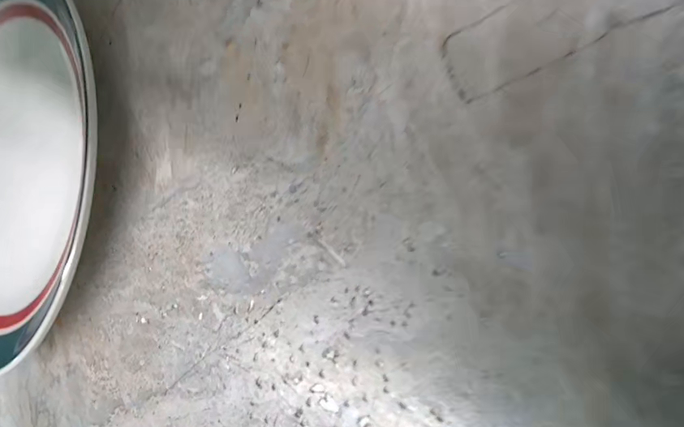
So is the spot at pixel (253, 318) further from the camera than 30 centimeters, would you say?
no
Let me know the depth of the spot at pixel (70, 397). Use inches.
9.2 inches
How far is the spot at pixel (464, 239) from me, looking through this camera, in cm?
15.4 centimeters
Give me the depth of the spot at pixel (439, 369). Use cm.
15.7 centimeters
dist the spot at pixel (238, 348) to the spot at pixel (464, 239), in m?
0.083 meters
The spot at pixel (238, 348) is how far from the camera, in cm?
18.8 centimeters
